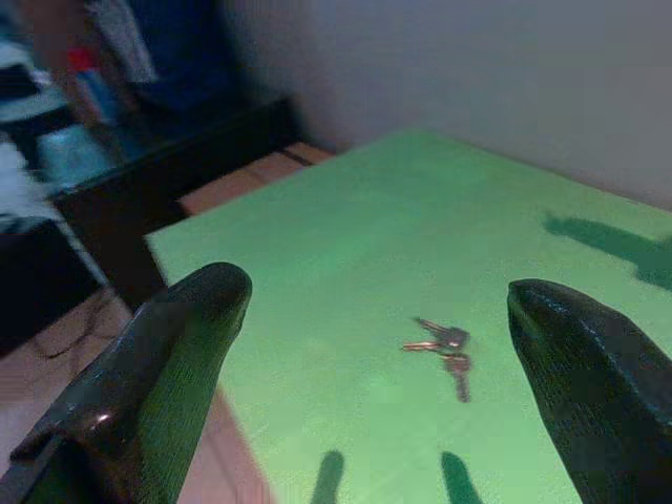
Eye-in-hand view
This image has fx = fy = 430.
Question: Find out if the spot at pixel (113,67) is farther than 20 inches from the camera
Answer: yep

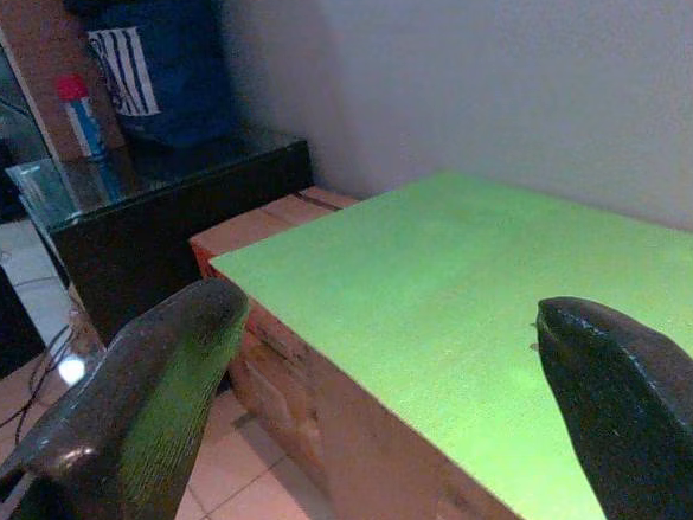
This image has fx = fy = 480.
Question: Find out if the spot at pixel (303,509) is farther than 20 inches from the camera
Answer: yep

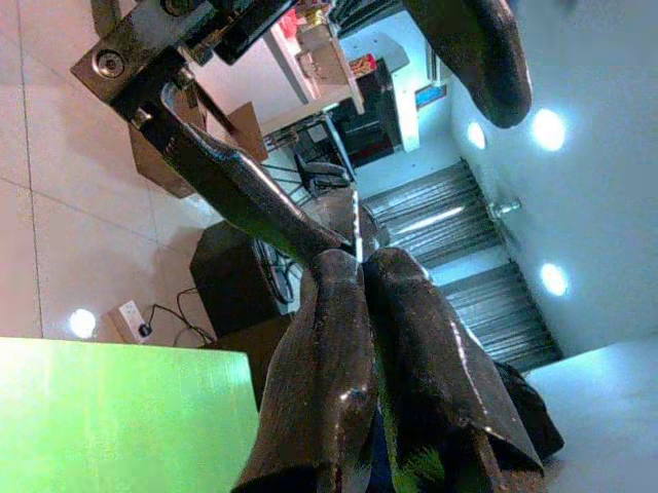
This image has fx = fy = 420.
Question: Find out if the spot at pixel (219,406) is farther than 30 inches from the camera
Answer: nope

